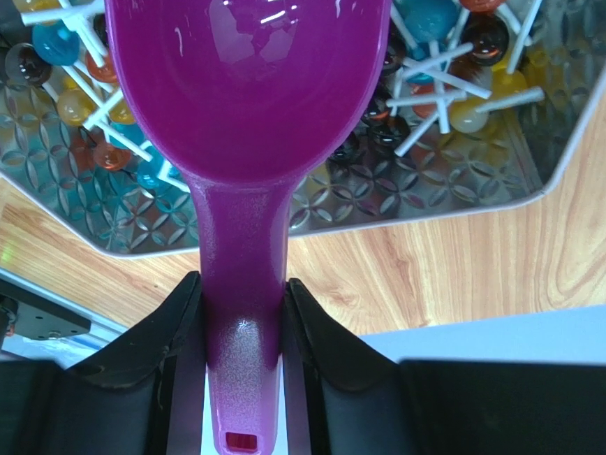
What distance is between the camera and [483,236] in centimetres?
28.9

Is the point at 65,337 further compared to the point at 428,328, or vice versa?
the point at 428,328

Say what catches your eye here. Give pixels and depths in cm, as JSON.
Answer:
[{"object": "lollipops", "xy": [59, 42], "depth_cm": 12.9}, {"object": "purple scoop", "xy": [248, 71], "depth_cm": 9.7}, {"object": "patterned tin", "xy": [436, 177], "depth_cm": 16.5}]

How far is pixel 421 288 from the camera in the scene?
14.05 inches

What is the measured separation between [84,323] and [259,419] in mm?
306

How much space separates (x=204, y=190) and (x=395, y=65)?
79 mm

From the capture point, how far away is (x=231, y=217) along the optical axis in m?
0.105

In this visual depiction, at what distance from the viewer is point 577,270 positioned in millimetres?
339

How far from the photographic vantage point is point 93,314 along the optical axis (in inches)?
14.79

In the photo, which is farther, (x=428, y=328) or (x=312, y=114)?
(x=428, y=328)

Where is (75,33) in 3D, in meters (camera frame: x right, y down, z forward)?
(-0.068, -0.058, 0.127)

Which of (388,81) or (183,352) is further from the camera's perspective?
(388,81)

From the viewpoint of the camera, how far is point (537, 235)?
0.960 feet

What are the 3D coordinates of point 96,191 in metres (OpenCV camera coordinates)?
(-0.082, -0.014, 0.170)

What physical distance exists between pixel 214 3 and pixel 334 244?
209 mm

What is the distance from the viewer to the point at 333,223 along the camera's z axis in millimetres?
170

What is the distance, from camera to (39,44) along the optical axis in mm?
129

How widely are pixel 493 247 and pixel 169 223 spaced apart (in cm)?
21.5
